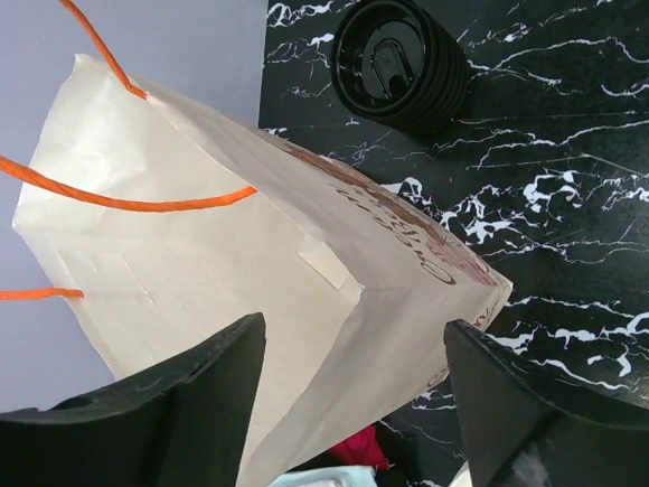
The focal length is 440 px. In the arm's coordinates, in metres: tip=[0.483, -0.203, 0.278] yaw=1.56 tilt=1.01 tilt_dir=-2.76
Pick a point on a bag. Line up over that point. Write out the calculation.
Bag: at (366, 280)
Where the gripper would land: (368, 327)
Gap right in the picture ≈ 0.007 m
Gap up in the picture ≈ 0.017 m
Picture right, in the arm's axes = (cos(yaw), sin(yaw)) = (cos(1.56), sin(1.56)) = (0.011, 1.000)
Picture up, in the arm's axes = (-sin(yaw), cos(yaw)) = (-1.000, 0.011)
Move = gap right × picture right + gap up × picture up = 0.007 × (0.011, 1.000) + 0.017 × (-1.000, 0.011) = (-0.017, 0.007) m
Goal = tip + move = (0.483, -0.203) + (-0.017, 0.007) = (0.466, -0.196) m
Distance to move = √((-0.017)² + 0.007²) = 0.018 m
Lined up before moving (within 0.02 m)? 0.018 < 0.02, so yes
